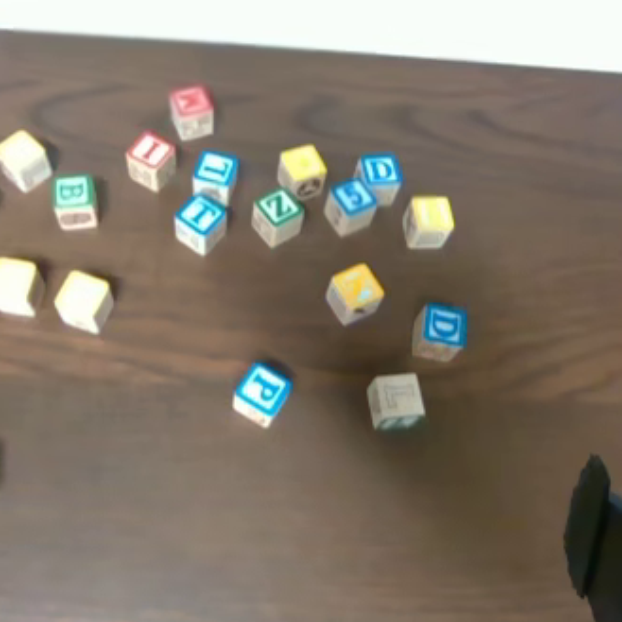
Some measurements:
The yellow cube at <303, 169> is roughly 4.0cm across.
